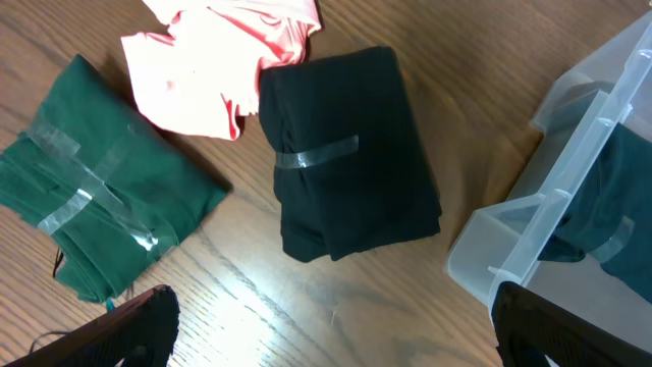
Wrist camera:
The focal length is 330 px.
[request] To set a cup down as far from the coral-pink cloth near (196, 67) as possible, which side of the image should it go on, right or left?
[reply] right
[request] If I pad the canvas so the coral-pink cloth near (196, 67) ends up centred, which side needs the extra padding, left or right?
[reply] left
